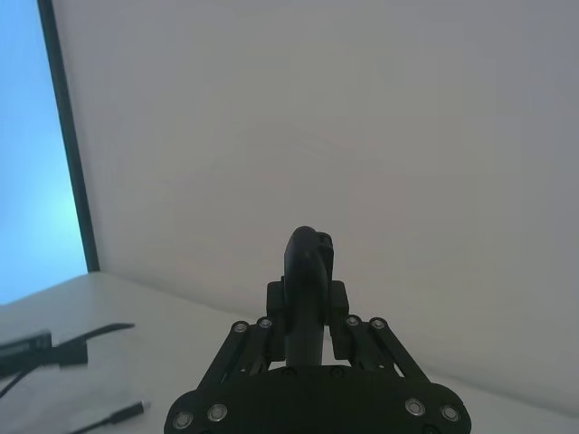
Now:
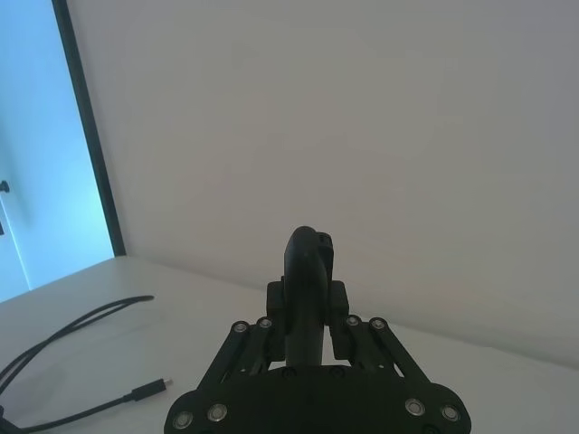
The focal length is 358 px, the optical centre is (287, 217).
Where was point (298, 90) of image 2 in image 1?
[280, 136]
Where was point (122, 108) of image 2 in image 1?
[107, 129]
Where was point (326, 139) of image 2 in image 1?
[302, 182]
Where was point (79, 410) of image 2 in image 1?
out of view
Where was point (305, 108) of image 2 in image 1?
[285, 152]
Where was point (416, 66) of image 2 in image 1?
[384, 129]
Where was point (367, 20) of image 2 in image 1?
[344, 84]
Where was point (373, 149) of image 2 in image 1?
[344, 196]
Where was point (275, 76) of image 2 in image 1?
[259, 120]
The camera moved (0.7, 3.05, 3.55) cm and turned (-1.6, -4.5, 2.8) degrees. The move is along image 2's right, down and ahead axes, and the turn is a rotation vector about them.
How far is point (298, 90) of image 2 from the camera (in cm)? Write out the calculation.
In image 1: (280, 136)
Lens distortion: small
Corrected for the turn = (280, 136) rotated by (1.6, 4.5, -2.8) degrees = (304, 125)
Disparity in y = 125 - 90 = 35 px
Pixels from centre = 125 - 217 = -92 px
Depth = (focal length * move down - pixels from centre * move ahead) / disparity = (358 * 3.05 - (-92) * 3.55) / 35 = (1091.9 - (-326.6)) / 35 = 1418.5 / 35 = 40.5 cm
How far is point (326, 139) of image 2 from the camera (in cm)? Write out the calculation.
In image 1: (302, 182)
Lens distortion: small
Corrected for the turn = (302, 182) rotated by (1.6, 4.5, -2.8) degrees = (328, 170)
Disparity in y = 170 - 139 = 31 px
Pixels from centre = 170 - 217 = -47 px
Depth = (focal length * move down - pixels from centre * move ahead) / disparity = (358 * 3.05 - (-47) * 3.55) / 31 = (1091.9 - (-166.85)) / 31 = 1258.75 / 31 = 40.6 cm
